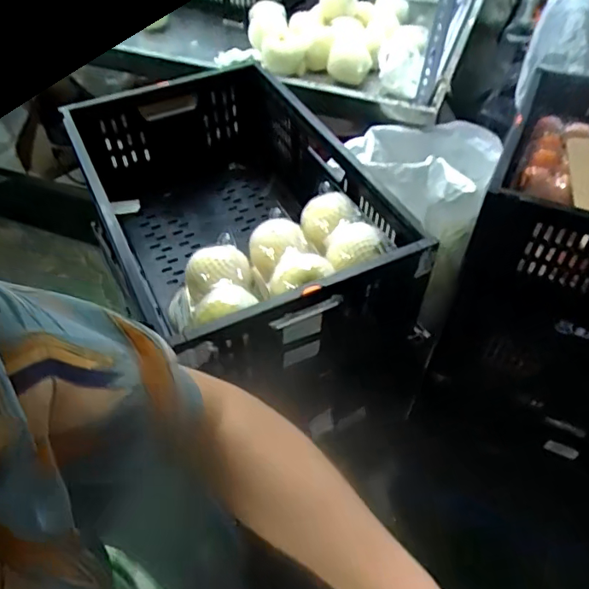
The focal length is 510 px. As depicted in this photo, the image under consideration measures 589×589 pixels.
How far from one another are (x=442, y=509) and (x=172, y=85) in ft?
3.490

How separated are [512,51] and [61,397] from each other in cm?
254.0

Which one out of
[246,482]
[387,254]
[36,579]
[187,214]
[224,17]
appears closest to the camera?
[36,579]

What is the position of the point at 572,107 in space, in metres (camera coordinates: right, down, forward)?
(0.543, -0.366, 1.006)

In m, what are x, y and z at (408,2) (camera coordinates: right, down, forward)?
(0.405, -1.036, 1.830)

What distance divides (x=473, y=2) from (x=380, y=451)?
158.7 centimetres

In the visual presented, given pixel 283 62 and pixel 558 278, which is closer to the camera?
pixel 558 278

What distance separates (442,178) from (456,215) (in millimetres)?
92

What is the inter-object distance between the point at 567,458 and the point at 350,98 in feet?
2.916

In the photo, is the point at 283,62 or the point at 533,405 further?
the point at 283,62

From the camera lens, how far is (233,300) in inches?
27.49

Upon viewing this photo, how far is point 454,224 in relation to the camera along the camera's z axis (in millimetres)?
1221

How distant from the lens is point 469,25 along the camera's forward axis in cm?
175.9

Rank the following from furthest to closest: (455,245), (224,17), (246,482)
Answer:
(455,245) > (224,17) > (246,482)

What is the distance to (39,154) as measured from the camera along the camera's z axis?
1.476 metres

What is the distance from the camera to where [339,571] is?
31.7cm

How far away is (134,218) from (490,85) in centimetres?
204.1

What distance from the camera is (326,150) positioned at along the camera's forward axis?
96.6 cm

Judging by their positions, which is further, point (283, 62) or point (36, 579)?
point (283, 62)

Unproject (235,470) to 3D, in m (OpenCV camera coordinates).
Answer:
(-0.037, 0.110, 0.321)

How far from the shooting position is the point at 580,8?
3.760ft

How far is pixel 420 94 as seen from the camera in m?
1.292

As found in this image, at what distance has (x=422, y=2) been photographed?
1.866 m
